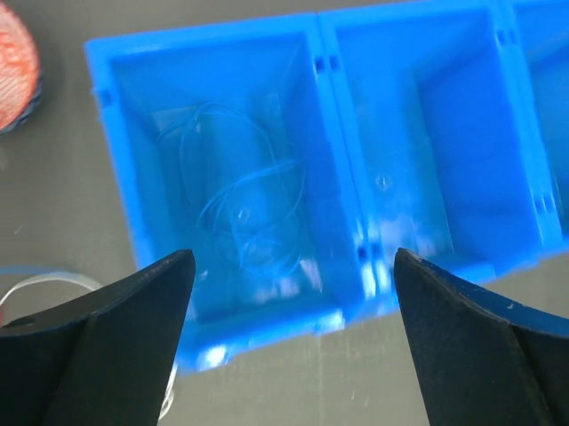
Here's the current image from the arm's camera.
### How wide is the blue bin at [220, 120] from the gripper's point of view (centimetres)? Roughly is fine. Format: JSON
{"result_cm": 15}

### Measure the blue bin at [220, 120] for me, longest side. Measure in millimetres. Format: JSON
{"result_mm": 241}

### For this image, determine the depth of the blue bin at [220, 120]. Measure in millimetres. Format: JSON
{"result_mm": 335}

